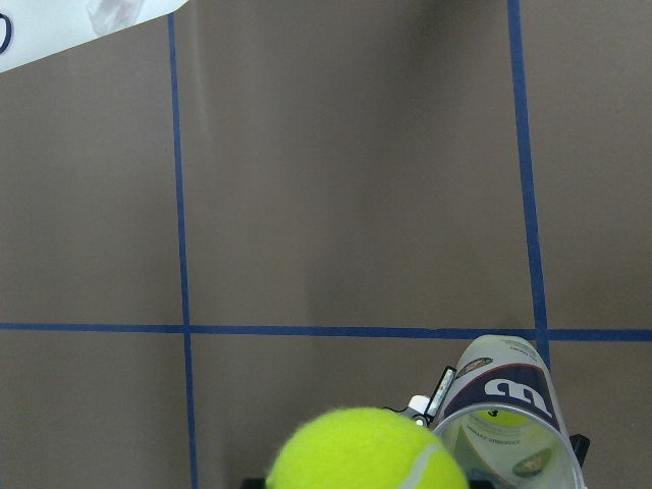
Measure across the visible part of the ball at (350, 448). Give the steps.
True size ≈ 4.7 cm
Endpoints: (282, 448), (444, 448)
Size in pixels = 444 - 282 = 162 px
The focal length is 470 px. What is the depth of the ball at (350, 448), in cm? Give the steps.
Depth = focal length · true size / size in pixels = 470 · 4.7 / 162 = 13.6 cm
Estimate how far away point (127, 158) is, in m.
0.63
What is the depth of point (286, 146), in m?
0.53
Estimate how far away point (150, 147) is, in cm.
61.0
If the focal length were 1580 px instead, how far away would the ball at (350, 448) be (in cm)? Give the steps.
Depth = focal length · true size / size in pixels = 1580 · 4.7 / 162 = 45.8 cm
